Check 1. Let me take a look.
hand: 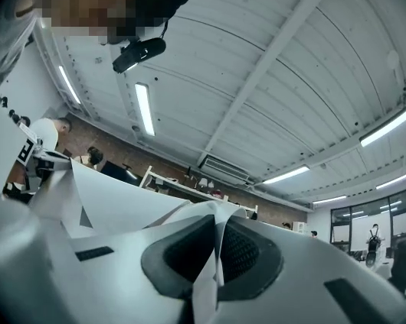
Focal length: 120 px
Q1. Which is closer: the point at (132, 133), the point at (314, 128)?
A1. point at (314, 128)

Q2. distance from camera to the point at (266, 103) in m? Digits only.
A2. 1.33

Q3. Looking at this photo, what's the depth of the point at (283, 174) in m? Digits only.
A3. 2.03

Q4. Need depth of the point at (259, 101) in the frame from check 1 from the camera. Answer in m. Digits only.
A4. 1.36

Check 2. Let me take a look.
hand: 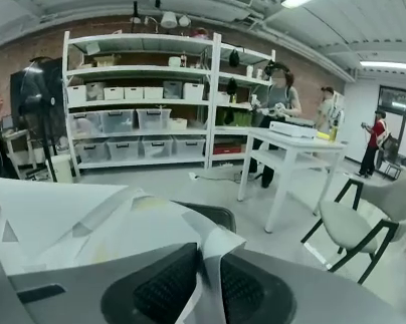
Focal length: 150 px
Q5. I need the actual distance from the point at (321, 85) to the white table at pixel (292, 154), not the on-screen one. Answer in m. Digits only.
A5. 4.13

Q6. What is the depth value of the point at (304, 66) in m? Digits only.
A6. 2.98

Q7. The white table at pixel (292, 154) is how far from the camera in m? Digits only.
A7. 0.92

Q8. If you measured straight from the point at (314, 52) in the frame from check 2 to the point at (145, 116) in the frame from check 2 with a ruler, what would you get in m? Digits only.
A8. 3.72

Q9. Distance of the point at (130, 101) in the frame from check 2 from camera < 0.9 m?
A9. No.

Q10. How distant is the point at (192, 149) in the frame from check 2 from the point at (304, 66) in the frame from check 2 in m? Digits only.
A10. 3.48

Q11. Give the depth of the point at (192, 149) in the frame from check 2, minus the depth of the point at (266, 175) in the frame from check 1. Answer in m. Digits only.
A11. -0.83

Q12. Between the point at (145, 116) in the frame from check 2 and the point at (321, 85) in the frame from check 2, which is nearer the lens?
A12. point at (145, 116) in the frame from check 2

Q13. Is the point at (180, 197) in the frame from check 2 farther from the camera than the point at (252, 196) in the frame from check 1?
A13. No.

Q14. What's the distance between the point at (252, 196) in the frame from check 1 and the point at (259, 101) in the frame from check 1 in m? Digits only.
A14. 3.22

